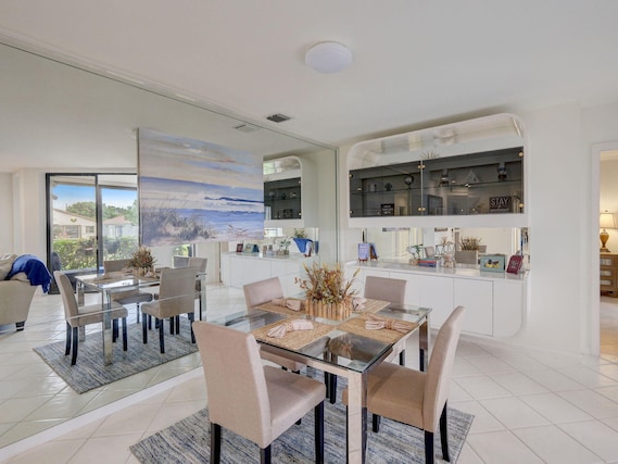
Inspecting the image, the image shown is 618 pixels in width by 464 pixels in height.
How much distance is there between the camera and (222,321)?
2.15 m

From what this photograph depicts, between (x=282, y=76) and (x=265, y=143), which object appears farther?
(x=265, y=143)

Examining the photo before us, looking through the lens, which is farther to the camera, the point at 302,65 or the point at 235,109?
the point at 235,109

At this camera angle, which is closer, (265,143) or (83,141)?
(83,141)

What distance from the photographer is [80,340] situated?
2566 mm

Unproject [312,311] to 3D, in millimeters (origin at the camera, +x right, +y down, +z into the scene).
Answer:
(29, 581, 2259)

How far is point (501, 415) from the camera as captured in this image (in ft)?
7.10

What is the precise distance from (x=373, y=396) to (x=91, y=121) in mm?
2940

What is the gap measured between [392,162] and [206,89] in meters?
2.32

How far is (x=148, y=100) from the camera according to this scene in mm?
2671

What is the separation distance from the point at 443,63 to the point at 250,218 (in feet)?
7.87

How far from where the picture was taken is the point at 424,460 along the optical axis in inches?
70.7

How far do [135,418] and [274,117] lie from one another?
9.73ft

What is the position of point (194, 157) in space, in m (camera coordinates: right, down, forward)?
(-1.09, -0.72, 3.03)

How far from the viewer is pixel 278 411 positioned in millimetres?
1575

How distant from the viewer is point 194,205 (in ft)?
9.96

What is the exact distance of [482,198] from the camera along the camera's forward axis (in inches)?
127

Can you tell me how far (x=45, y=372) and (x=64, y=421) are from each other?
0.41 m

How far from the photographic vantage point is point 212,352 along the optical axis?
1568mm

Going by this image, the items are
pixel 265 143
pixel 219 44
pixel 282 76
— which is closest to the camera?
pixel 219 44

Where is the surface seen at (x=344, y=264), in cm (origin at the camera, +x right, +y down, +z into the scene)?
(52, 47, 440)

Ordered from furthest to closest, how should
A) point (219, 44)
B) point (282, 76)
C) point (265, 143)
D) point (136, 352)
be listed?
point (265, 143)
point (136, 352)
point (282, 76)
point (219, 44)

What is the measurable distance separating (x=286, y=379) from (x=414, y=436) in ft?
3.18
